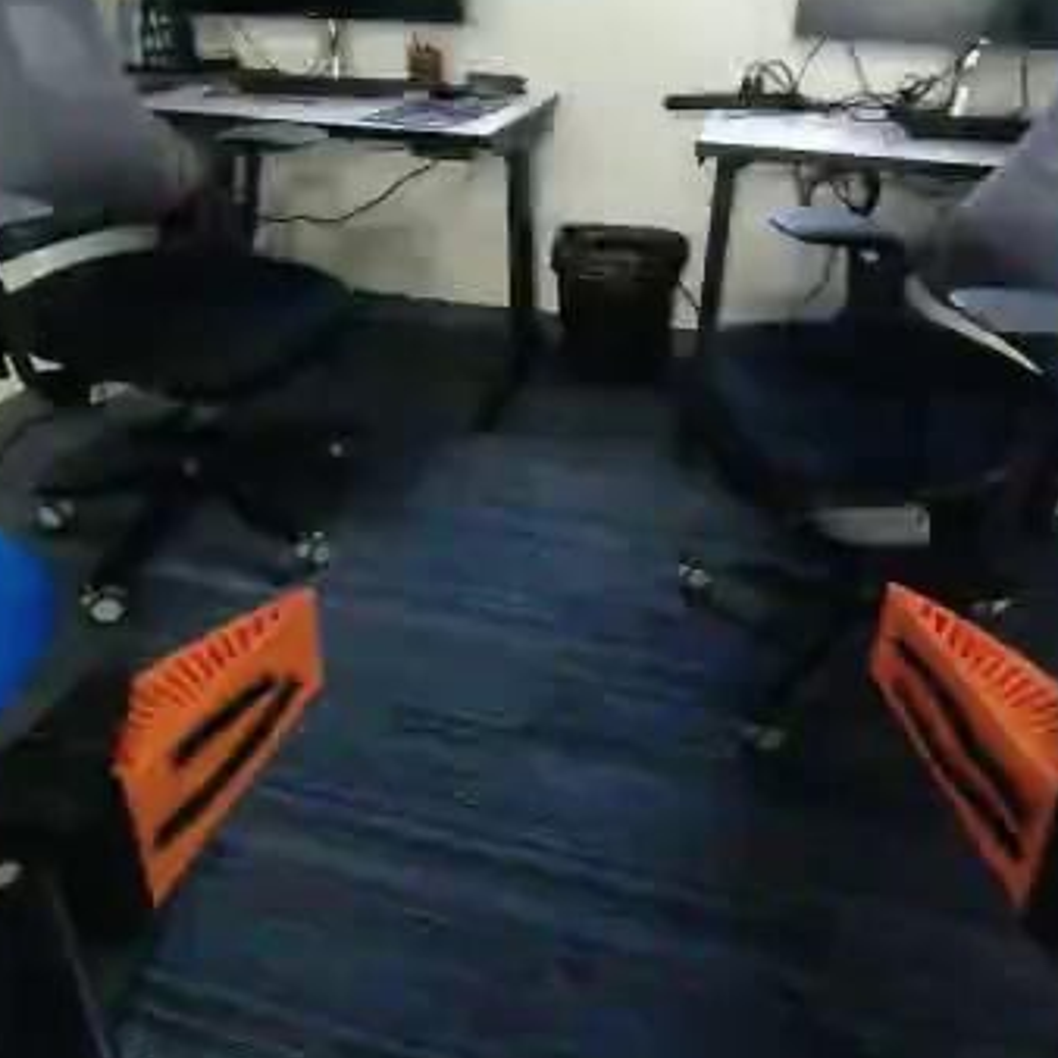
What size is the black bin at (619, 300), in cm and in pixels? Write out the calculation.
Real span ~ 44.2 cm
Edges: (619, 226), (619, 383)
Apparent span = 383 - 226 = 157 px
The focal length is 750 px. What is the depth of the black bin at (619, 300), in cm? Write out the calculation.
Depth = focal length * real span / apparent span = 750 * 44.2 / 157 = 211.1 cm
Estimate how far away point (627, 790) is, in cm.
111.6
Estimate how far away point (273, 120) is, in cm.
167.3
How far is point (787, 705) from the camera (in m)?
1.228
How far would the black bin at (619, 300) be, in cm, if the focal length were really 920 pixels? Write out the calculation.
Depth = focal length * real span / apparent span = 920 * 44.2 / 157 = 259.0 cm
